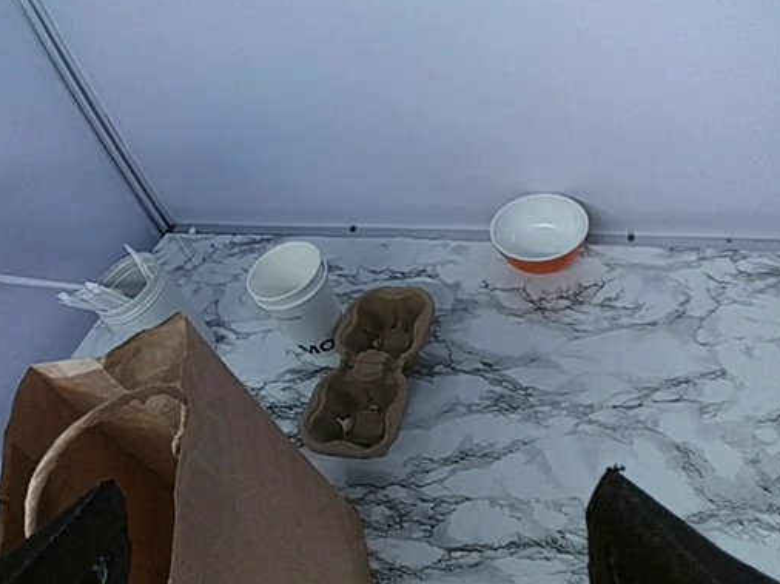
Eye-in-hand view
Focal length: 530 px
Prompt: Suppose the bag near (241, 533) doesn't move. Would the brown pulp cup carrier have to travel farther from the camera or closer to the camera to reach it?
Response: closer

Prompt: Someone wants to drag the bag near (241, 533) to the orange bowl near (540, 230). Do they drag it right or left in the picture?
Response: right

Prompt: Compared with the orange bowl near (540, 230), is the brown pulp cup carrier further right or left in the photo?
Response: left

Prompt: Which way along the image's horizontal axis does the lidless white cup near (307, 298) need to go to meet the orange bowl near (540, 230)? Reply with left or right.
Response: right

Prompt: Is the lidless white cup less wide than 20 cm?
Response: Yes

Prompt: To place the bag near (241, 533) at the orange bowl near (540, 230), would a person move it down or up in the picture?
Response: up

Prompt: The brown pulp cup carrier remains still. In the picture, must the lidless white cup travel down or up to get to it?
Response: down

